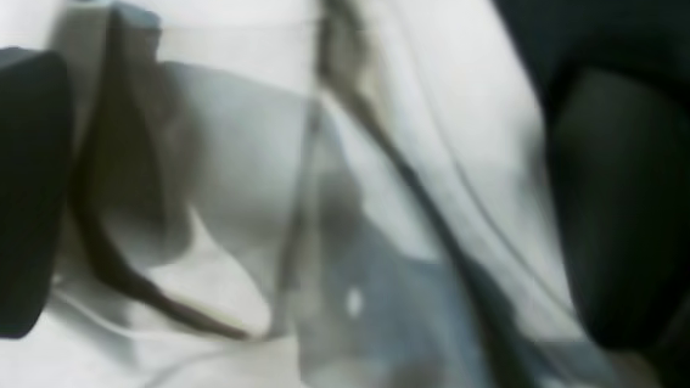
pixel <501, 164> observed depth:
10 centimeters
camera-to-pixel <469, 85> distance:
10 centimeters
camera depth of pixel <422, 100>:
10 centimeters
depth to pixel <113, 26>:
11 centimeters
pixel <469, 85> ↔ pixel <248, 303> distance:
5 centimeters
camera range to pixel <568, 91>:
10 centimeters
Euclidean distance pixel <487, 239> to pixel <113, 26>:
7 centimeters
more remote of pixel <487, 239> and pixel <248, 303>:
pixel <248, 303>
